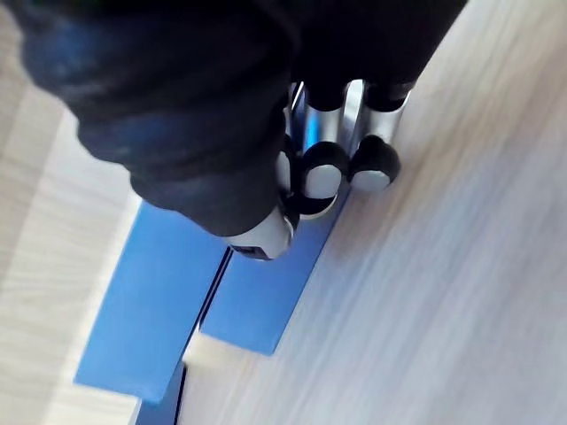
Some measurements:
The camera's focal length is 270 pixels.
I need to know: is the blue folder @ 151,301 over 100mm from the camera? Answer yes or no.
Yes
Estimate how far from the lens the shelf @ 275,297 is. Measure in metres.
0.169m
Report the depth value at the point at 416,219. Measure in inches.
4.5in
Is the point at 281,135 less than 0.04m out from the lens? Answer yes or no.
No
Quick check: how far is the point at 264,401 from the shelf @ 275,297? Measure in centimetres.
6.4cm
